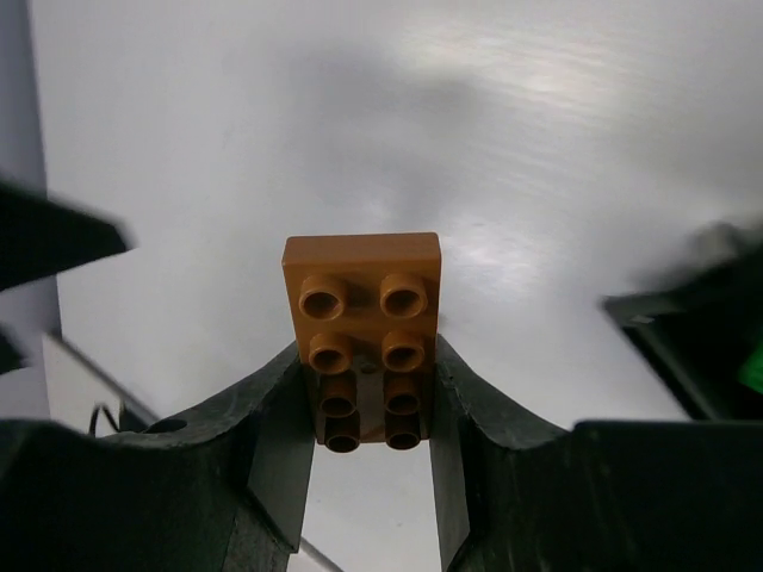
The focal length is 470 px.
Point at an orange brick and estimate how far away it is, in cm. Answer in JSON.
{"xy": [364, 291], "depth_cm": 10.2}
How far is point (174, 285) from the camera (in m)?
0.466
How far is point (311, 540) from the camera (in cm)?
47.3
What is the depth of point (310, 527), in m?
0.467
